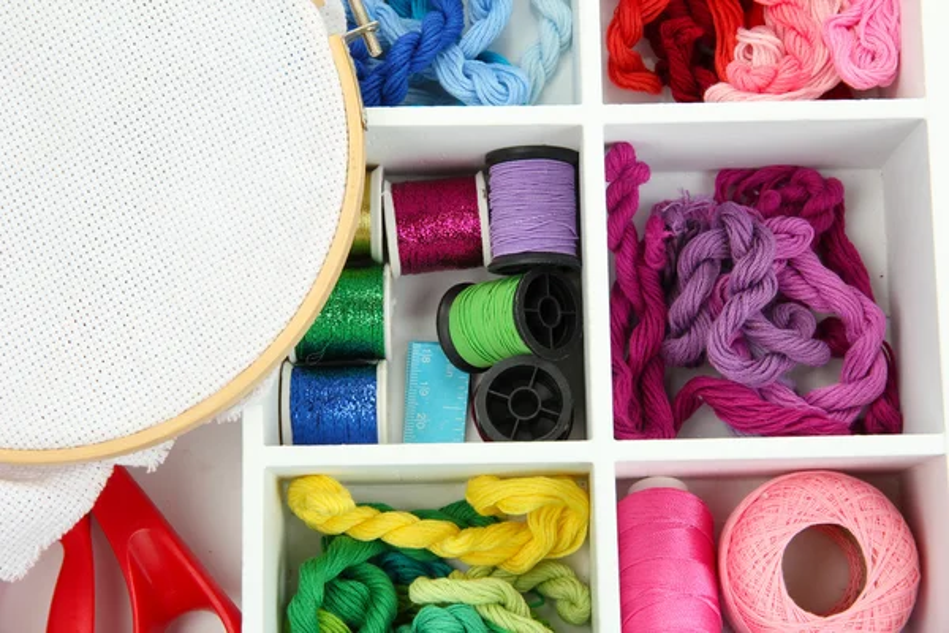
The camera sees the purple thread spool @ (533, 208) at a depth of 52.0 cm.
Relative to the camera, the purple floss skein @ (750, 309) sits at a depth of 51.8 cm.
In this image, the depth of the yellow floss skein @ (451, 542) is roughly 51.5 cm.
The z-distance from the camera to the black thread spool @ (530, 317) is 52.5 cm.
